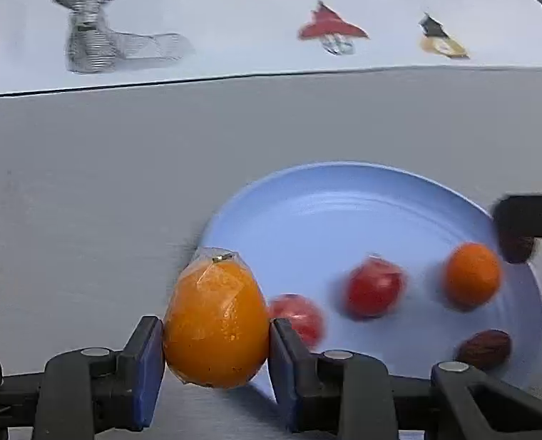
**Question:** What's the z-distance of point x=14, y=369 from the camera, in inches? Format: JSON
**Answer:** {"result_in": 9.3}

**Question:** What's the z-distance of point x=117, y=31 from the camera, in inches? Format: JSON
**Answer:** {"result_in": 19.4}

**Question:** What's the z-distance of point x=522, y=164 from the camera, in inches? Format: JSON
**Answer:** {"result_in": 16.5}

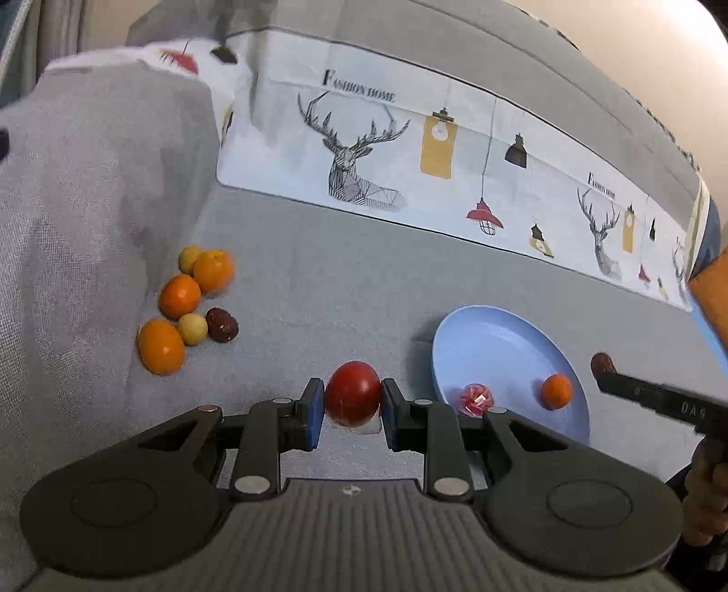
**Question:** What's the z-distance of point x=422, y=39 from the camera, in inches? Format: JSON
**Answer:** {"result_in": 17.4}

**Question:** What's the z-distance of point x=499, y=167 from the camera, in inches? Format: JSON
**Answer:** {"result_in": 21.7}

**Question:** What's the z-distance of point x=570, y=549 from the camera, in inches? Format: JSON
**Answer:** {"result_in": 1.4}

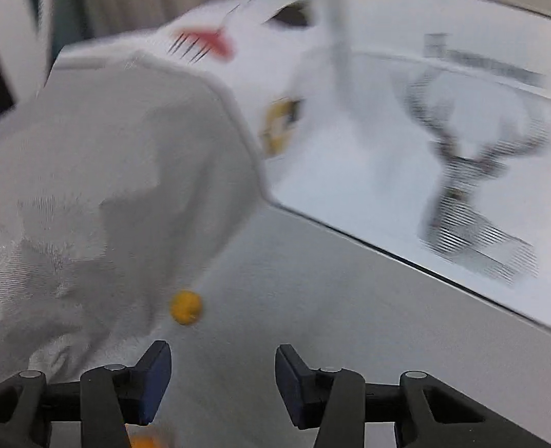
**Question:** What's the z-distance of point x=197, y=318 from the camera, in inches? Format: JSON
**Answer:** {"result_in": 12.0}

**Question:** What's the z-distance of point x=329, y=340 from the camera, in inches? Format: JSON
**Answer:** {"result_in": 11.1}

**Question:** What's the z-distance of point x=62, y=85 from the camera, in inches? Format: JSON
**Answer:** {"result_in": 11.0}

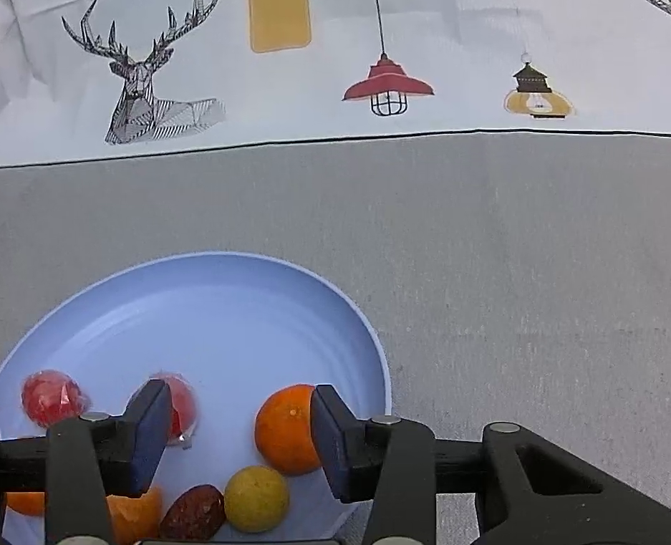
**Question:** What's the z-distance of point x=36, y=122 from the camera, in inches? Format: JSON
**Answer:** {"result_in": 20.0}

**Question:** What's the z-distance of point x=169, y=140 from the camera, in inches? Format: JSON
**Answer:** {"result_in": 18.1}

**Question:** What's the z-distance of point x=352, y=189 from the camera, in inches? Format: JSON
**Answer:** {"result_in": 14.6}

